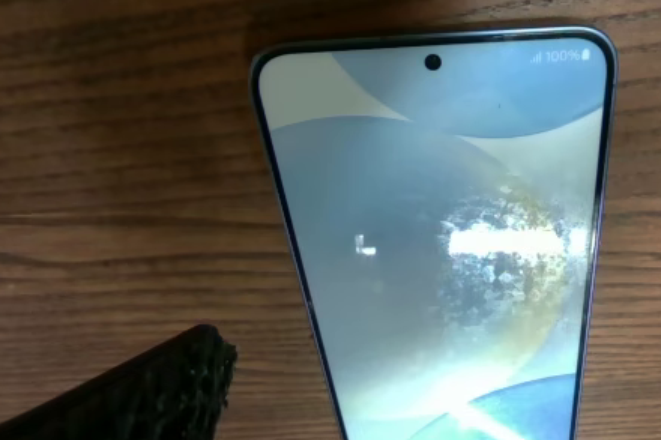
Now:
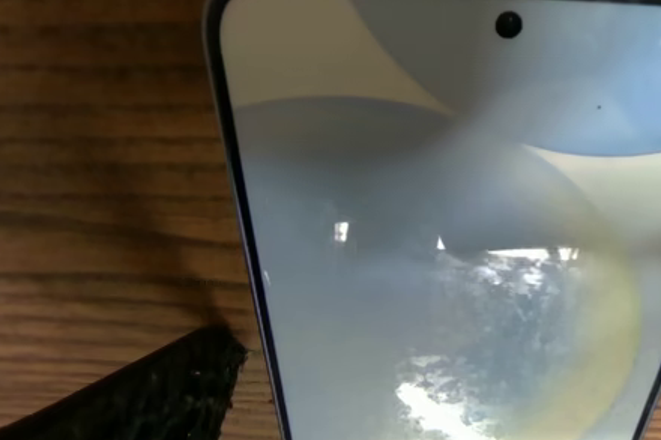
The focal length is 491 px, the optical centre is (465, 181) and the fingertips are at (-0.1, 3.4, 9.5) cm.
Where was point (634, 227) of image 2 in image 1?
[543, 184]
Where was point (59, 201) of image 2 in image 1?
[161, 205]
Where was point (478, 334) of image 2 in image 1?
[449, 271]
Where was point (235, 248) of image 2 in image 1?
[280, 227]
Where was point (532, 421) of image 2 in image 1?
[501, 338]
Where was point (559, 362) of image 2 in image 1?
[511, 287]
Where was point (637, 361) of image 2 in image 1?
[568, 281]
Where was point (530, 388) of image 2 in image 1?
[494, 310]
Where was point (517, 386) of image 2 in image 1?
[484, 309]
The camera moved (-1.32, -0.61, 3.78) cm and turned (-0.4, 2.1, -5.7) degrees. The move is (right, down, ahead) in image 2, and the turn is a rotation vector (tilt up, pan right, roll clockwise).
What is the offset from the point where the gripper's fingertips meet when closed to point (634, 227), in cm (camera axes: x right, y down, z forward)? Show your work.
Match in image 1: (543, 184)
Lens distortion: small
Without the rotation = (543, 184) rotated by (0.4, -2.1, 5.7) degrees = (524, 187)
Disparity in x = 524 - 634 = -110 px
Pixels from centre = 524 - 465 = 59 px
Depth = (focal length × move right - pixels from centre × move ahead) / disparity = (491 × (-1.32) - 59 × 3.78) / (-110) = (-648.12 - 223.02) / (-110) = -871.14 / (-110) = 7.9 cm
Right of the camera = (x - centre x) × depth / focal length = (634 - 465) × 7.9 / 491 = 2.7 cm
Down from the camera = (y - centre y) × depth / focal length = (227 - 181) × 7.9 / 491 = 0.7 cm
Offset = (right, down, depth) - fingertips = (2.7, 0.7, 7.9) - (-0.1, 3.4, 9.5) = (2.8, -2.7, -1.6) cm
Is that point where the fingertips would close? no
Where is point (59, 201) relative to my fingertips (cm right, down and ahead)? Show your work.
Match in image 1: (161, 205)
Lens distortion: small
Without the rotation = (161, 205) rotated by (0.4, -2.1, 5.7) degrees = (135, 170)
Disparity in x = 135 - 59 = 76 px
Pixels from centre = 135 - 465 = -330 px
Depth = (focal length × move right - pixels from centre × move ahead) / disparity = (491 × (-1.32) - (-330) × 3.78) / 76 = (-648.12 - (-1247.4)) / 76 = 599.28 / 76 = 7.9 cm
Right of the camera ≈ -6.7 cm
Down from the camera ≈ 0.3 cm
Offset = (right, down, depth) - fingertips = (-6.7, 0.3, 7.9) - (-0.1, 3.4, 9.5) = (-6.6, -3.1, -1.6) cm
Is that point where the fingertips would close? no
